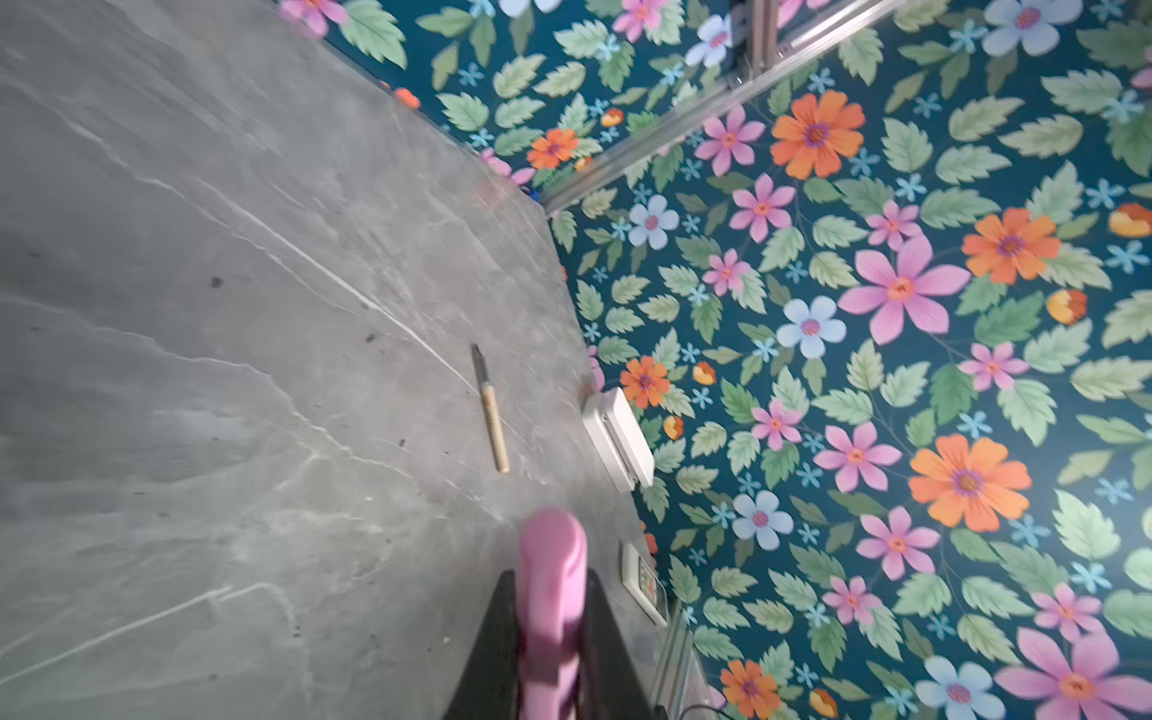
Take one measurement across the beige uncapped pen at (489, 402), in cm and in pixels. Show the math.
True size ≈ 12.5 cm
Edges: (476, 344), (505, 473)
Apparent size = √((505 − 476)² + (473 − 344)²) = 132 px
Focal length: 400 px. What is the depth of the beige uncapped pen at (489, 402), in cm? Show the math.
Distance from the camera = focal length × true size ÷ apparent size = 400 × 12.5 ÷ 132 = 37.9 cm
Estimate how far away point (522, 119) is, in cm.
57.9
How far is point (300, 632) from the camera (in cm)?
20.7
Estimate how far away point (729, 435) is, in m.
0.676
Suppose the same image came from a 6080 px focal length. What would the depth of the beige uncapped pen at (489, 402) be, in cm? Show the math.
Distance from the camera = focal length × true size ÷ apparent size = 6080 × 12.5 ÷ 132 = 575.8 cm
